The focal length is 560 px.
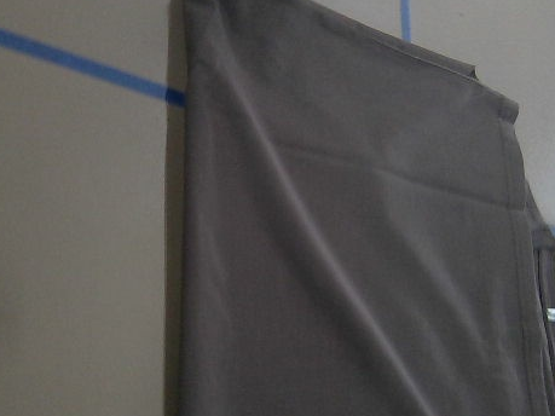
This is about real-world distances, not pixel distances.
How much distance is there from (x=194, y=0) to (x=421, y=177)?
0.648 ft

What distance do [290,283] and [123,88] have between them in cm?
14.0

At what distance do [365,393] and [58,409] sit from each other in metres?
0.180

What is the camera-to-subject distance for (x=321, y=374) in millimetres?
320

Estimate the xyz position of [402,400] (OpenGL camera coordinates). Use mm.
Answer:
(79, -122, -351)

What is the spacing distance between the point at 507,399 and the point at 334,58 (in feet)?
0.903

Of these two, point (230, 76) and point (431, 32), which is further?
point (431, 32)

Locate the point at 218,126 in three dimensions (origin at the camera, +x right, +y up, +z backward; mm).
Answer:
(-33, 46, -319)

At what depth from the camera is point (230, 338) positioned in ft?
0.958

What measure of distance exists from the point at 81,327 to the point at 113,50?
143mm

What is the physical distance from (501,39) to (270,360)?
1.243 feet

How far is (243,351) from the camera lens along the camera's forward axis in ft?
0.967

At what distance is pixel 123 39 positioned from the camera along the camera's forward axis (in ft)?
0.987

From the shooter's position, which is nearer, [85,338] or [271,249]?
[85,338]

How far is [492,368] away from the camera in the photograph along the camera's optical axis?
410 mm

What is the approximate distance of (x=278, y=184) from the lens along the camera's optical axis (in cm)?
33.3

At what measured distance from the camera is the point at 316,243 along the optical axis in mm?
339

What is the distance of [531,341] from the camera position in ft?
1.453

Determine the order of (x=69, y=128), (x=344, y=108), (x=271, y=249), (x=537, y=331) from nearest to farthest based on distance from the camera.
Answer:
(x=69, y=128) < (x=271, y=249) < (x=344, y=108) < (x=537, y=331)

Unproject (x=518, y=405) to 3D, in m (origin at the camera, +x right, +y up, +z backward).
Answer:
(0.179, -0.148, -0.417)

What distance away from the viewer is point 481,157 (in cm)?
46.1

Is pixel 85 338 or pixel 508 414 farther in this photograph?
pixel 508 414

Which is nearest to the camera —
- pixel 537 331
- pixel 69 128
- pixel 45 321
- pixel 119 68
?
pixel 45 321
